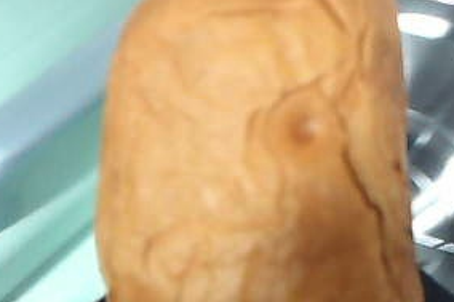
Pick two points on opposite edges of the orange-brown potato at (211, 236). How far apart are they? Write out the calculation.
Real size ~ 4.2 cm
Edges: (97, 247), (409, 218)
Size in pixels = sqrt((409 - 97)**2 + (247 - 218)**2) = 313 px
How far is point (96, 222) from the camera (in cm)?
9.9
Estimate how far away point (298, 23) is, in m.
0.096
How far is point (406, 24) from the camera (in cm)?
27.2
